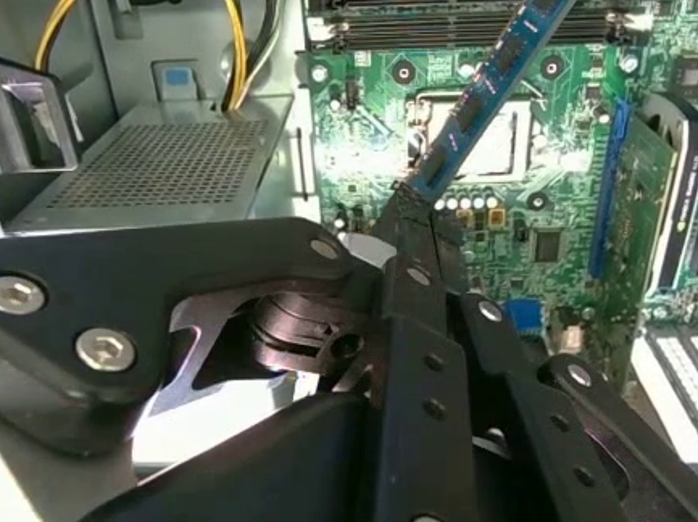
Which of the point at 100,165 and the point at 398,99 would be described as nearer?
the point at 100,165

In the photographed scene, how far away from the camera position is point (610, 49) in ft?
1.034

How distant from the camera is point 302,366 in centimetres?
11.2

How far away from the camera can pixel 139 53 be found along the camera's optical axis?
0.339 metres

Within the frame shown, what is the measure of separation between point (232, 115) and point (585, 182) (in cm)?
19.4

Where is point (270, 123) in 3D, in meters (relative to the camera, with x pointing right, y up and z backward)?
(-0.038, 0.066, -0.311)

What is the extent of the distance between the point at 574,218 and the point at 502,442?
0.296 meters

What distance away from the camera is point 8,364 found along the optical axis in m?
0.068

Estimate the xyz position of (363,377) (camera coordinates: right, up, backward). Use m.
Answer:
(0.002, -0.018, -0.096)

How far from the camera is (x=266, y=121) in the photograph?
31.3 cm

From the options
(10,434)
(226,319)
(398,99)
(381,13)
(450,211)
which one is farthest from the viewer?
(450,211)

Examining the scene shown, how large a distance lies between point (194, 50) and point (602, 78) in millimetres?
210

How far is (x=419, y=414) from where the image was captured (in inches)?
3.20

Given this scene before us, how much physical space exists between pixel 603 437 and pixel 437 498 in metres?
0.046

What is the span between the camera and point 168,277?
88 millimetres

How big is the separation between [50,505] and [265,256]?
0.048 metres

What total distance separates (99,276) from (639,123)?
11.33 inches

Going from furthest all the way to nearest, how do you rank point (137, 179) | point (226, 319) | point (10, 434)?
point (137, 179) → point (226, 319) → point (10, 434)

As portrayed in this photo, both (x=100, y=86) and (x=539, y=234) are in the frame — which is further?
(x=539, y=234)

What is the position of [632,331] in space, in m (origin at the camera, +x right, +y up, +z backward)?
(0.144, -0.036, -0.318)

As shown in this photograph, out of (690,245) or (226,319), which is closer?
(226,319)

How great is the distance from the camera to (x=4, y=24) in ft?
0.807

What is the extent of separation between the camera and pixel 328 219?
0.372 metres
